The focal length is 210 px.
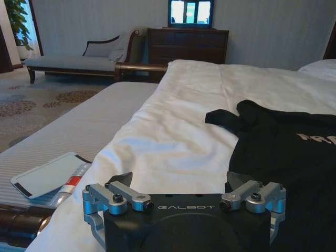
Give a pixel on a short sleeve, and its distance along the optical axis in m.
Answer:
(225, 118), 0.529 m

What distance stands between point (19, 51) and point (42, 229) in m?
5.510

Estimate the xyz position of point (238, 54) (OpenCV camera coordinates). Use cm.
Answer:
(114.8, -121.6, 338.8)

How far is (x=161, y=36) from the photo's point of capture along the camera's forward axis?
2.984 meters

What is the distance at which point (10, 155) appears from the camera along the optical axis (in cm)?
70.8

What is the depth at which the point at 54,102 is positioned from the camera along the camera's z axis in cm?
254.5

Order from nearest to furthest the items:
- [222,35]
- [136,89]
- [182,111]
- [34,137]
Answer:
[182,111], [34,137], [136,89], [222,35]

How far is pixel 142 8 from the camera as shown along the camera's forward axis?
330.3 centimetres

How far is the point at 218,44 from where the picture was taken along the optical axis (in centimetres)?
292.4

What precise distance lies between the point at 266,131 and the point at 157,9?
3.379 m

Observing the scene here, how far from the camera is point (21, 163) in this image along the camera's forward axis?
66.5cm

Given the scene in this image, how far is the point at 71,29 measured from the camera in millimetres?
3584

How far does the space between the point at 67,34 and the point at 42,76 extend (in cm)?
88.0

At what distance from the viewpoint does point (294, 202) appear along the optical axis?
0.322m

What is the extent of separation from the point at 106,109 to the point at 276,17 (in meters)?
3.204

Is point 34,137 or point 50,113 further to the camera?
point 50,113

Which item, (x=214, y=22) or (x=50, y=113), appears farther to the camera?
(x=214, y=22)

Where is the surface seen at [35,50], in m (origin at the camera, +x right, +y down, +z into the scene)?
(-3.016, -1.757, 4.641)
